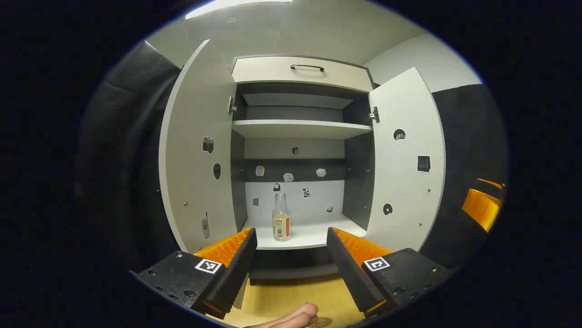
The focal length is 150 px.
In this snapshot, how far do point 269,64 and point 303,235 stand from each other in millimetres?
734

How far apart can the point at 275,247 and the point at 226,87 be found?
585 millimetres

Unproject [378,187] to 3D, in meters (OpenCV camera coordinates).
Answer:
(0.294, 0.082, 0.416)

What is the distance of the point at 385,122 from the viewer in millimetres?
368

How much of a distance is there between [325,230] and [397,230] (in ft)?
1.025

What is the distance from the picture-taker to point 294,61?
389 mm

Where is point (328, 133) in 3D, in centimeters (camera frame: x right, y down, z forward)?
(15.5, -14.9, 56.0)

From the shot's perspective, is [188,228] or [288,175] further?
[288,175]

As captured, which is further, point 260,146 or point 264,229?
point 260,146

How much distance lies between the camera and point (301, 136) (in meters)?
0.649

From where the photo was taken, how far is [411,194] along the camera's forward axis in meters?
0.270

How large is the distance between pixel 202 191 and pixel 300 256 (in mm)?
597

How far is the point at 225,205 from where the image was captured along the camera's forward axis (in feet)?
1.127

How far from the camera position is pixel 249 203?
681mm

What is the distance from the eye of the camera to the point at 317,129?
0.498m

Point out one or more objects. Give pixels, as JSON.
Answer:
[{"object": "clear glass bottle", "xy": [281, 223]}]

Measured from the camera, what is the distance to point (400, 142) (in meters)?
0.313

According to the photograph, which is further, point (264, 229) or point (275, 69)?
point (264, 229)
